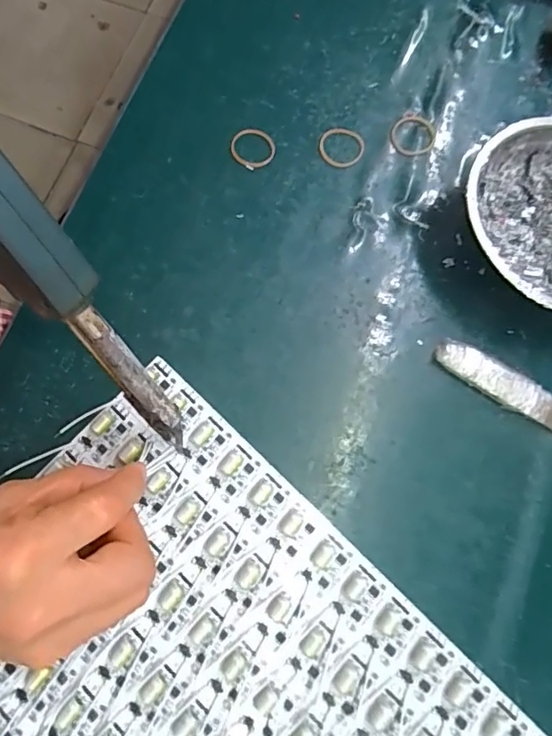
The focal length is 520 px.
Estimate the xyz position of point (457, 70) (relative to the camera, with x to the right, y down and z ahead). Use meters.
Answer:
(0.127, -0.218, 0.375)

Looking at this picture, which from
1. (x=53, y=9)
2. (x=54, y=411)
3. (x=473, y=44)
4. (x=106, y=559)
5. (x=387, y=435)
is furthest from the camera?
(x=53, y=9)

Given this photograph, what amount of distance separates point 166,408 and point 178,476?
0.051 metres

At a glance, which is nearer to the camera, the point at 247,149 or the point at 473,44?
the point at 247,149

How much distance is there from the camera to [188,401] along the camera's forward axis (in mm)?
305

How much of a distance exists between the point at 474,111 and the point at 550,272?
0.127 meters

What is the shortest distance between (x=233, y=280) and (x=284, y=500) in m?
0.132

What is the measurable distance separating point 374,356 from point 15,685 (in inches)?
10.21

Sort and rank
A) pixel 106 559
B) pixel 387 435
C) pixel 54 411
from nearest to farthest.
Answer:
pixel 106 559 < pixel 54 411 < pixel 387 435

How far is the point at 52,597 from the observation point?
0.210 m

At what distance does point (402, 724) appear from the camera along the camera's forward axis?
297 mm

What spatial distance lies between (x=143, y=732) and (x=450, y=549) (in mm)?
183

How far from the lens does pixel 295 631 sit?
29.6 centimetres

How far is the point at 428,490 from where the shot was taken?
0.323m

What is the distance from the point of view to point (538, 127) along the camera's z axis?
1.100 feet

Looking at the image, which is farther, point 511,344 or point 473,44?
point 473,44

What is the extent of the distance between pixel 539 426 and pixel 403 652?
146 millimetres

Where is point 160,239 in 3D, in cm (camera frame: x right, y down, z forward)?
(-7.8, -8.5, 32.2)

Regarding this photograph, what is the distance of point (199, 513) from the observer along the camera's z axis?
0.968 feet

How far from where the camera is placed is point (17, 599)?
7.89 inches

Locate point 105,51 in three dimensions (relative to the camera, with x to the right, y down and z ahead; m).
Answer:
(-0.431, -0.794, 1.155)

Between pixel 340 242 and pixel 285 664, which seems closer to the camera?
pixel 285 664

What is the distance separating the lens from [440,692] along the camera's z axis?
0.996ft
